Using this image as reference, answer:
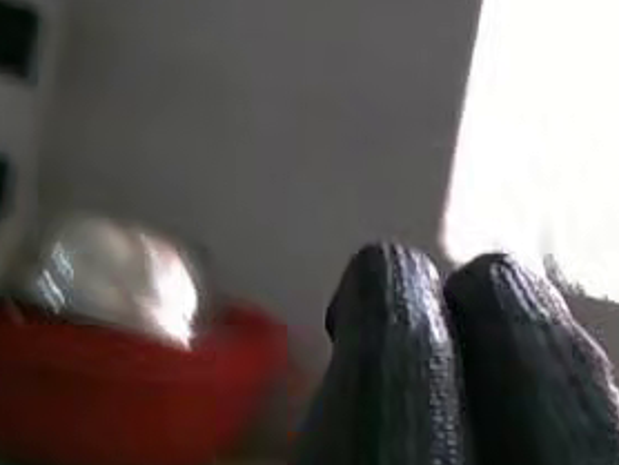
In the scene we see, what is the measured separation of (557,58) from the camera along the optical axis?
768mm

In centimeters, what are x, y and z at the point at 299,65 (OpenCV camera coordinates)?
(-0.9, -16.0, 86.3)

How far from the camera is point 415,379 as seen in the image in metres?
0.07

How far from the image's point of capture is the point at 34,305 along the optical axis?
633mm

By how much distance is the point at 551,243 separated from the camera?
30.22 inches

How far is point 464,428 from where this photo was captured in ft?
0.23

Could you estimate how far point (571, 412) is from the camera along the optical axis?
0.215 ft

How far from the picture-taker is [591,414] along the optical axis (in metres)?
0.07

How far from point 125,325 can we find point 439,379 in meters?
0.59

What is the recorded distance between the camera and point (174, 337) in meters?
0.66

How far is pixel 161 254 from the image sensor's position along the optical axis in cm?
68.8

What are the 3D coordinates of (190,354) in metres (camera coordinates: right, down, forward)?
(-0.082, 0.085, 0.635)

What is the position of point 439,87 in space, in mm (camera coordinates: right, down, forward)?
(114, -127, 784)
